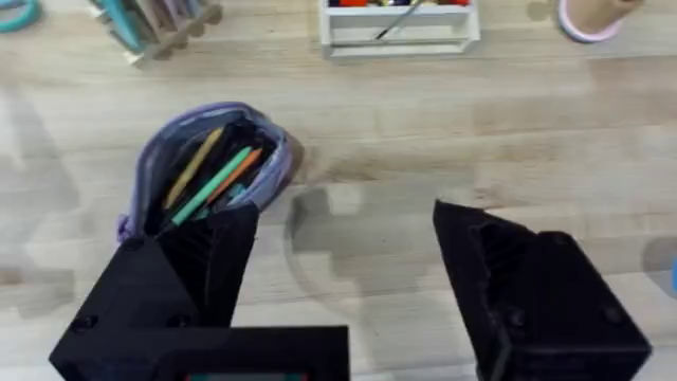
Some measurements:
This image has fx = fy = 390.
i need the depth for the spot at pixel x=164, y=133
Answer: 36.2 centimetres
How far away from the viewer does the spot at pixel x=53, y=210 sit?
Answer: 44.3 centimetres
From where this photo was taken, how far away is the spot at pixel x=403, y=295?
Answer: 45.8 centimetres
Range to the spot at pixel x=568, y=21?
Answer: 48.5 centimetres
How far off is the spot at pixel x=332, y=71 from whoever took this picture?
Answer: 47.6 centimetres
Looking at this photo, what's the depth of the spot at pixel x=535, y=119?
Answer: 48.6 centimetres
